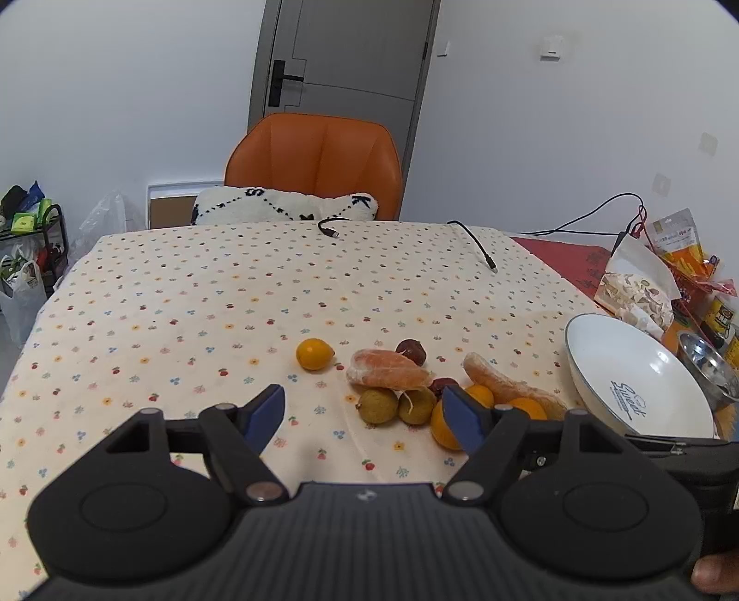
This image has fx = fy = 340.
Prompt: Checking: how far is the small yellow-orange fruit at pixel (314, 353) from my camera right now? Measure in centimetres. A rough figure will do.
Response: About 24 cm

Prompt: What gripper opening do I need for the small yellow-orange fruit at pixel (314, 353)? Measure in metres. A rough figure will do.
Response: About 0.03 m

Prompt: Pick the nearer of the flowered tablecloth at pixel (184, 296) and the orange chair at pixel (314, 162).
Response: The flowered tablecloth

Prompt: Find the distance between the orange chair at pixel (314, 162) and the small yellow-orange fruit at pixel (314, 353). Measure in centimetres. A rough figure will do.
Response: About 78 cm

